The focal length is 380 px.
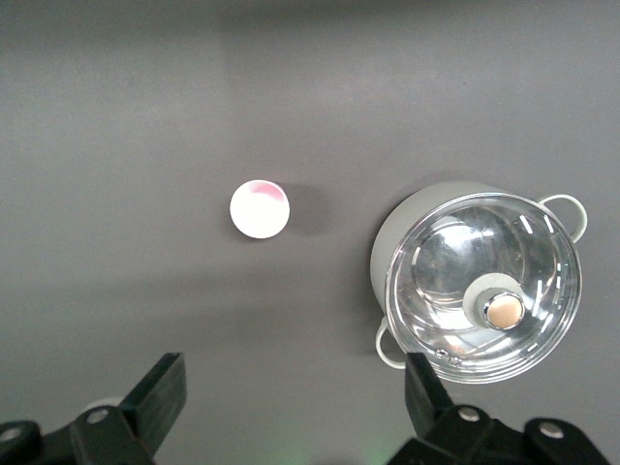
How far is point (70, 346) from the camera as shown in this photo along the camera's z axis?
62.1cm

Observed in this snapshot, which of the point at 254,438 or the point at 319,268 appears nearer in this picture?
the point at 319,268

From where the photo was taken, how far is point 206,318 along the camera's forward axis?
611 millimetres

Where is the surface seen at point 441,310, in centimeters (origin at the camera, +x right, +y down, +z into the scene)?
(19.5, 11.6, 56.8)

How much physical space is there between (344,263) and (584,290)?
0.389 metres

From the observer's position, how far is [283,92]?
0.537m

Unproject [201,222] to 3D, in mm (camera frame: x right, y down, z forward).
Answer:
(-172, -18, 578)

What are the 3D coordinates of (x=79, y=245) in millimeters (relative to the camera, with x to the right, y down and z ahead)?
(-366, 18, 585)

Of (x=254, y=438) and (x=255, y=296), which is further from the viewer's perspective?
(x=254, y=438)

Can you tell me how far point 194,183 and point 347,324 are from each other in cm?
32.7

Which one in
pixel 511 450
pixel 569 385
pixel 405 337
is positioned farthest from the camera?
pixel 569 385

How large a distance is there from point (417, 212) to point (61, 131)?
0.523 m

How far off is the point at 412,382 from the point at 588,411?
0.717 m

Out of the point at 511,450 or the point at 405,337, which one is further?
the point at 405,337

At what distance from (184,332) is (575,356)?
0.652 metres

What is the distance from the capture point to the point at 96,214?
575mm

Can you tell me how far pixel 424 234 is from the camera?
0.534m

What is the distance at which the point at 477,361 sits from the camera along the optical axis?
50.4cm

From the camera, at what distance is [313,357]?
0.625 metres

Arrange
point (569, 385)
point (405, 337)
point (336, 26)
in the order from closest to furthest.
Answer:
point (405, 337), point (336, 26), point (569, 385)

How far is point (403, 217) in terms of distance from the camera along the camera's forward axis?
49.2 cm

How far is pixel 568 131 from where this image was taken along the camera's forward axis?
0.545m

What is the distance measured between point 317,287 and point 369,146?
0.759 ft
